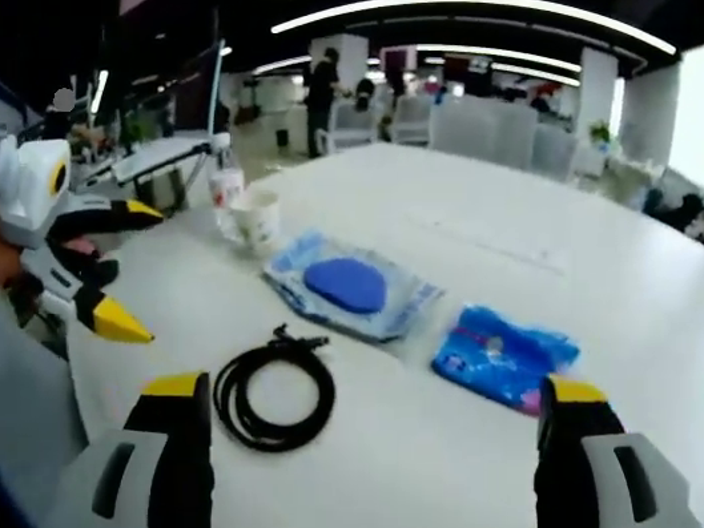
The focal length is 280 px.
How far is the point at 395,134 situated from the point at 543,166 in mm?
1579

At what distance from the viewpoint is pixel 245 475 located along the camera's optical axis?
0.160 m

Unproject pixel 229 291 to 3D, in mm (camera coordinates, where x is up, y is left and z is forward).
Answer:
(-37, 159, 342)

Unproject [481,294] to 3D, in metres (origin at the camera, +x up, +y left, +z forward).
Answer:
(-0.039, -0.159, 0.322)

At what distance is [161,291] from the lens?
0.340 meters

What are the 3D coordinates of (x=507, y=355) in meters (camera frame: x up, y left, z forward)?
(-0.088, -0.145, 0.228)

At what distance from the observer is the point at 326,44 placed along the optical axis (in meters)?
4.116

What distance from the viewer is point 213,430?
0.190 m

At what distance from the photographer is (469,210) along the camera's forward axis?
0.524 metres

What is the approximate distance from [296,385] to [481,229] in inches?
15.60

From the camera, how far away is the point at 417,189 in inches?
24.41

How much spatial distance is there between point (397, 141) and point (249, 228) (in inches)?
104.49

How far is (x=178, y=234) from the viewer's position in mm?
482

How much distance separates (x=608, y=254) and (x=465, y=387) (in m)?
0.443

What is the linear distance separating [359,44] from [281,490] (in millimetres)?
5956

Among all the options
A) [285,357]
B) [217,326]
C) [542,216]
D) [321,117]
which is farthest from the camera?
[321,117]

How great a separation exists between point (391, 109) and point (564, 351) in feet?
9.679

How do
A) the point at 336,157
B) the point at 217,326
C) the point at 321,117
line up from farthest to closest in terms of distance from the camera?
the point at 321,117
the point at 336,157
the point at 217,326

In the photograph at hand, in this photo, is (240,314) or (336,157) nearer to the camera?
(240,314)

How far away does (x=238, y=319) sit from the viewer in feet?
0.993

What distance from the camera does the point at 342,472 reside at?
167 mm

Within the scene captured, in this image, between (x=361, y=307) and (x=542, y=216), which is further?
(x=542, y=216)

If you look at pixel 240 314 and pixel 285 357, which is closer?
pixel 285 357
